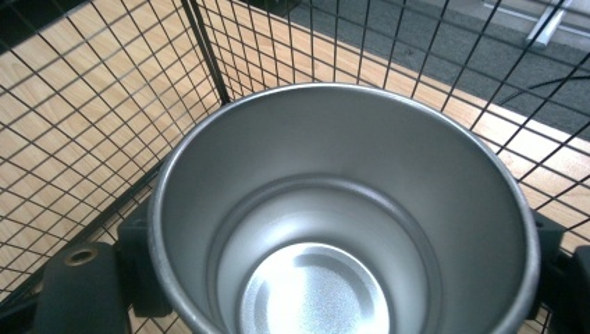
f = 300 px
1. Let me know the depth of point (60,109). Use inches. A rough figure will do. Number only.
11
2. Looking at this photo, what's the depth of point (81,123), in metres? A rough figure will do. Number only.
0.26
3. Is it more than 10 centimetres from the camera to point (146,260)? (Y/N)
N
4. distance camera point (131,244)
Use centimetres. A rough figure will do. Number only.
6
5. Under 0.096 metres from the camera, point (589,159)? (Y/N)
N
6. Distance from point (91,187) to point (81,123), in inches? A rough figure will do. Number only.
3
